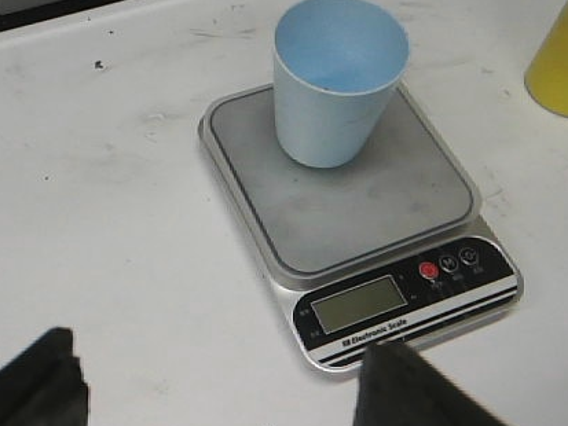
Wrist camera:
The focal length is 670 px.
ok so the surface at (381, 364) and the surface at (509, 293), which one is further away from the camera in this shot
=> The surface at (509, 293)
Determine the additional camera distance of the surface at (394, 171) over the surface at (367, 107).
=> Approximately 6.5 centimeters
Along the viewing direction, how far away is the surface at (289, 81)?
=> Approximately 36.7 centimeters
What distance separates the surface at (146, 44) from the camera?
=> Approximately 52.7 centimeters
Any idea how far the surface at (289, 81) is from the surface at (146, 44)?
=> Approximately 20.4 centimeters
